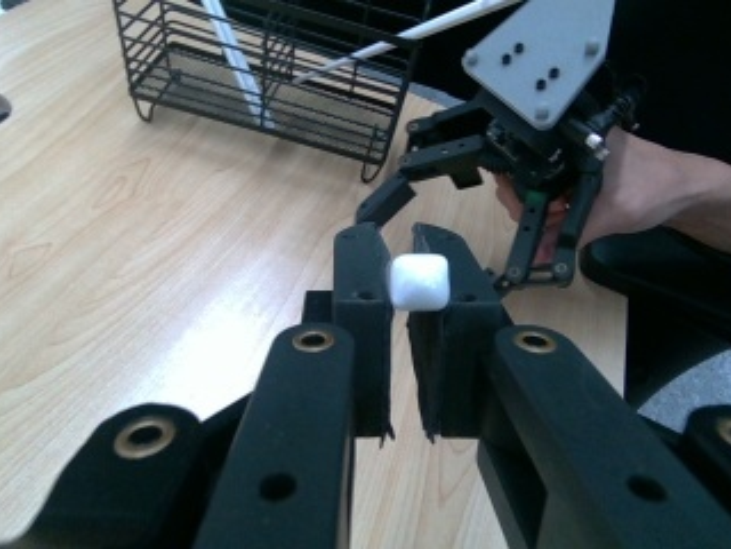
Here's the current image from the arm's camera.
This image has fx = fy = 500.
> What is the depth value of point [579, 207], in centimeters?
24.9 cm
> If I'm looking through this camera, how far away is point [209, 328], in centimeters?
30.2 cm
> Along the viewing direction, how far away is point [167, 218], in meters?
0.346 m
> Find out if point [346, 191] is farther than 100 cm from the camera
no
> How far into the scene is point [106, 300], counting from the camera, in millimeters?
298 mm
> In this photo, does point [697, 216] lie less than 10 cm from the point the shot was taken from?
no
